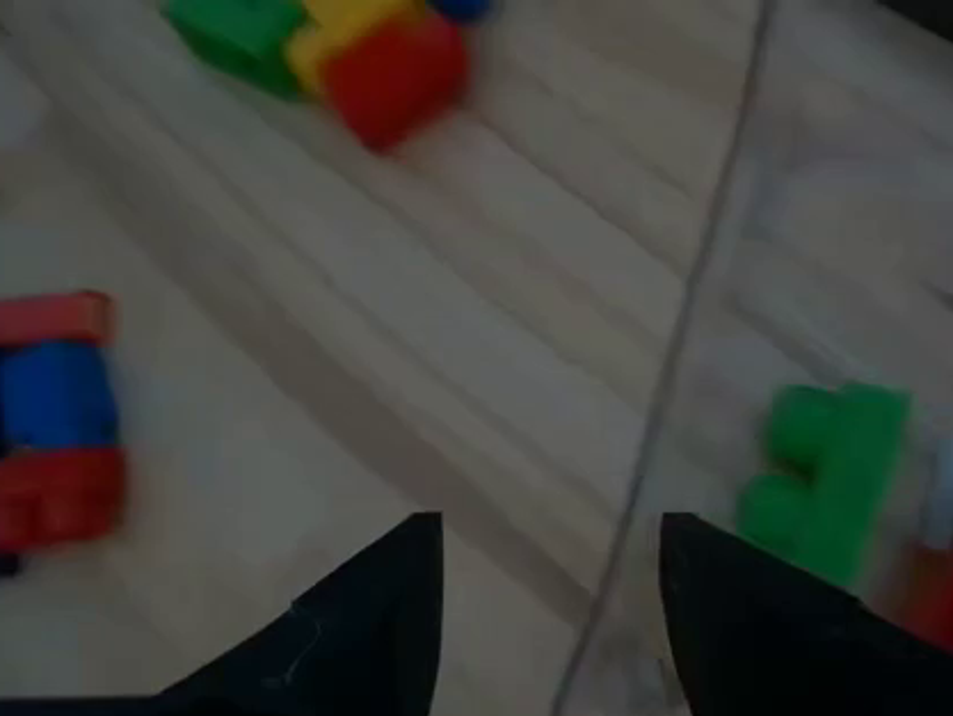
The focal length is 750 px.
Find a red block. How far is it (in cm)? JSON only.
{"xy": [19, 321], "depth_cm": 35.1}
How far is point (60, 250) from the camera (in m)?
0.371
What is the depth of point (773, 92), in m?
0.297
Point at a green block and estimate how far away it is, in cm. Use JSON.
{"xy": [837, 431], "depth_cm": 24.0}
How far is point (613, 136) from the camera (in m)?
0.311
